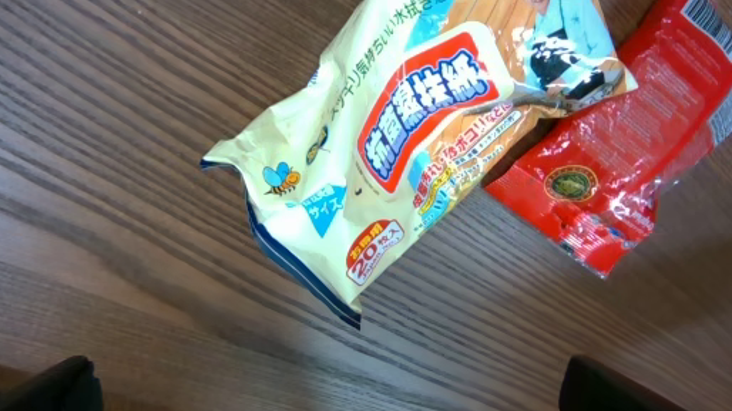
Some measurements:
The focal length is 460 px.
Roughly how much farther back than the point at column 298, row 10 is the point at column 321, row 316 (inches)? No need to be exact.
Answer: about 3 inches
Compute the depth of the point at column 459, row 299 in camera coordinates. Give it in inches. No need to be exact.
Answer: about 13 inches
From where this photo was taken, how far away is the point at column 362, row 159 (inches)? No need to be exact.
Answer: about 9 inches
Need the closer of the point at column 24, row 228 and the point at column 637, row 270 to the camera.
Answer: the point at column 24, row 228
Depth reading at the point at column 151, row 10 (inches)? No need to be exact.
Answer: about 8 inches
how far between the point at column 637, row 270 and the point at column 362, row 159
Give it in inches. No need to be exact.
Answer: about 11 inches
